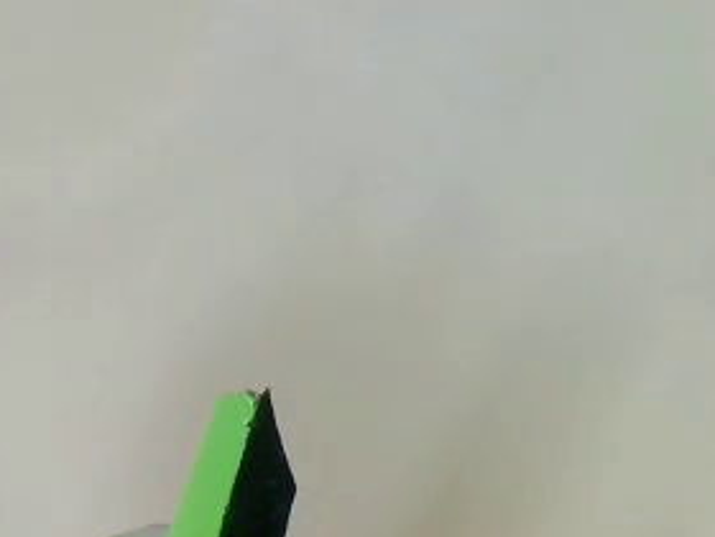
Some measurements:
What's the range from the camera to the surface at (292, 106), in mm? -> It's 350 millimetres away.
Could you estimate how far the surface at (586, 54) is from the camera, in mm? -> It's 354 millimetres away.
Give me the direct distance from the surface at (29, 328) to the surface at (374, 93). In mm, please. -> They're about 165 millimetres apart.
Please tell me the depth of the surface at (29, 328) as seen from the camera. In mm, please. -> Somewhere near 353 millimetres.
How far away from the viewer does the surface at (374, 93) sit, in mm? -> It's about 351 millimetres away.
